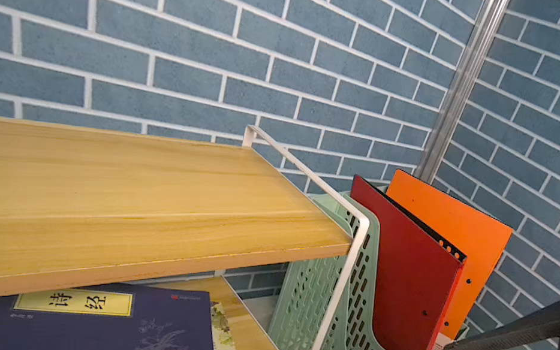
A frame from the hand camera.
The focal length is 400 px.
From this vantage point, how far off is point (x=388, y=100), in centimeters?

77.6 cm

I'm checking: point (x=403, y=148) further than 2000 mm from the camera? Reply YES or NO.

NO

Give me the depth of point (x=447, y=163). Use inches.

33.5 in

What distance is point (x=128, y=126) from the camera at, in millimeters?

597 mm

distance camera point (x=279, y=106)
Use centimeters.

68.1 cm

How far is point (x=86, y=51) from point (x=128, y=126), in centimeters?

8.7 cm

